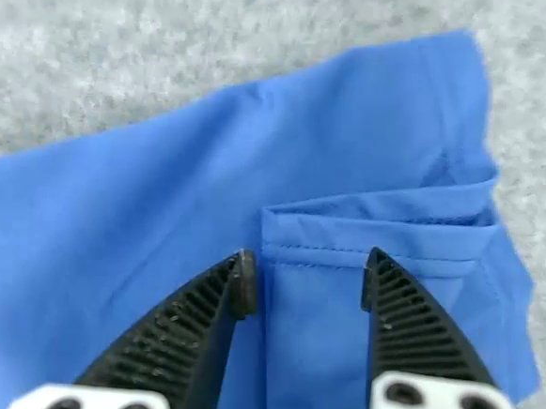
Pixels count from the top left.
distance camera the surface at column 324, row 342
About 13.9 cm
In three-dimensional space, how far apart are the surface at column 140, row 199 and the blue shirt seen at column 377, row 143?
About 8.1 cm
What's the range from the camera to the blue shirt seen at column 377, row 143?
About 14.7 cm
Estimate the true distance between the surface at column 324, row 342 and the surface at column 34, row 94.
About 12.1 cm
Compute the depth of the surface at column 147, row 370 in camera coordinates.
About 8.3 cm
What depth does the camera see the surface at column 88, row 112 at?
About 13.7 cm
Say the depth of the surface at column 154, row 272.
About 13.2 cm
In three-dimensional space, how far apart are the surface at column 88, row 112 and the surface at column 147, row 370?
About 8.9 cm
